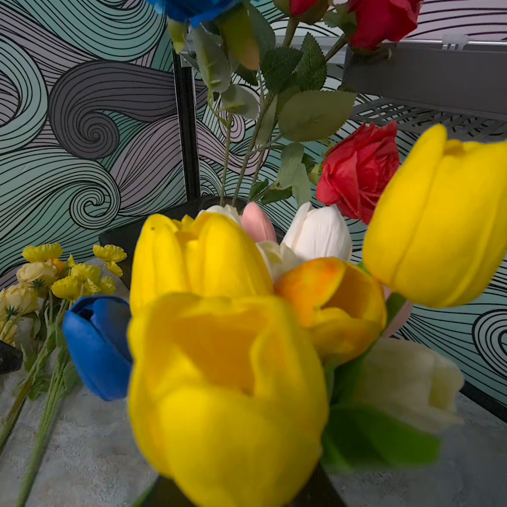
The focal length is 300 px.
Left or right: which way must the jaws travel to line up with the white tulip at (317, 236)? Right
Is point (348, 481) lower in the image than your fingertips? Yes
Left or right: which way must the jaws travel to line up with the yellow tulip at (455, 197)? Right
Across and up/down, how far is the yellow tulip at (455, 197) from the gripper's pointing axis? Right 5.3 cm, up 6.4 cm
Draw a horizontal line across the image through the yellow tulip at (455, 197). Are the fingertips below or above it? Below
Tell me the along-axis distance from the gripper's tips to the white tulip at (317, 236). ~6.1 cm
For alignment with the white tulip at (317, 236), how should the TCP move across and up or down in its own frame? Right 3.7 cm, up 2.8 cm
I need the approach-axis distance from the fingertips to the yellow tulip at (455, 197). ~0.7 cm
